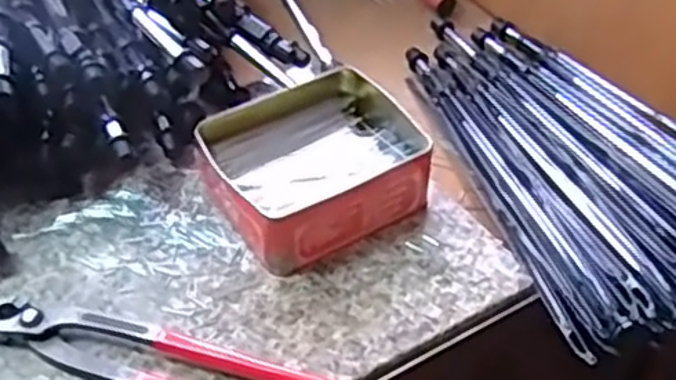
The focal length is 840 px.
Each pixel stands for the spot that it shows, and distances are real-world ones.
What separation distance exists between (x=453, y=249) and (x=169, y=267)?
0.568 feet

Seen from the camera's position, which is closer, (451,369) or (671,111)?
(671,111)

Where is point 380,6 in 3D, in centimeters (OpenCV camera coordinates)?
(3.8, -16.3, 76.1)

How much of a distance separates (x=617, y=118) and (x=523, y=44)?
0.131m

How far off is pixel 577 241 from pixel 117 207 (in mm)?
288

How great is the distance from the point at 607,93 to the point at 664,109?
0.044m

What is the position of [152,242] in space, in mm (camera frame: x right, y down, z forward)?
(-114, 33, 526)

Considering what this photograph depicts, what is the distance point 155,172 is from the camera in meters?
0.572

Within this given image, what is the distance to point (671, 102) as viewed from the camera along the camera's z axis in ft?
1.989

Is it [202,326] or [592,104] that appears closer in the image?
[202,326]

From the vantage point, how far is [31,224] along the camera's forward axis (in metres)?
0.542

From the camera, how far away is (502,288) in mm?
493

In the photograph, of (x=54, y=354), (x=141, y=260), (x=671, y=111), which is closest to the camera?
(x=54, y=354)

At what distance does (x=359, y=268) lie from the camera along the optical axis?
0.506 m

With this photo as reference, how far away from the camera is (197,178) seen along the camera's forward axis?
567mm

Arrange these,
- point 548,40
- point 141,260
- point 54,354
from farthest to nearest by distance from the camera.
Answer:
point 548,40 → point 141,260 → point 54,354

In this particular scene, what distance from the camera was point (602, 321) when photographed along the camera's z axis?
45.4 centimetres

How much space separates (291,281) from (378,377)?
8.3 centimetres

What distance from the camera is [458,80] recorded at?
650 millimetres

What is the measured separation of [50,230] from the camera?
1.763ft

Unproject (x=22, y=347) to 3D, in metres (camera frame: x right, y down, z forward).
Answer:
(-0.172, 0.087, 0.468)

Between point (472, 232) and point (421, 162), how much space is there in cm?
5.7

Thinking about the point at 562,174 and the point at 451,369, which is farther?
the point at 451,369
